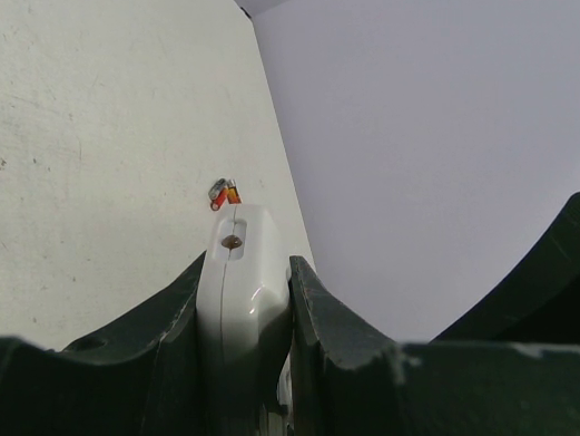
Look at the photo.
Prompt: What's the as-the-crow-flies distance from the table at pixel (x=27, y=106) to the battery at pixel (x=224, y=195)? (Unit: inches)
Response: 10.3 inches.

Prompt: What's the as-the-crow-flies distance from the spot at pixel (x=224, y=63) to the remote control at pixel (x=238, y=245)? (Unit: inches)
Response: 24.0 inches.

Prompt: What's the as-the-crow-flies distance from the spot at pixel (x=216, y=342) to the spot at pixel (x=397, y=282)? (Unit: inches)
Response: 29.3 inches.

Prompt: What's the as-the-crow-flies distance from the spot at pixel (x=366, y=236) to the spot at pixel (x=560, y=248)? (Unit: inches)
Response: 27.3 inches.

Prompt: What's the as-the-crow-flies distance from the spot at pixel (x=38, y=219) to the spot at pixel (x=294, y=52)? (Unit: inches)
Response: 29.3 inches.

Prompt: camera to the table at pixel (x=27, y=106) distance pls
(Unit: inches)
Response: 10.8 inches.

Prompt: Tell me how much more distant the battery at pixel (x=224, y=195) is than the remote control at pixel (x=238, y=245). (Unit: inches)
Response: 15.8 inches.

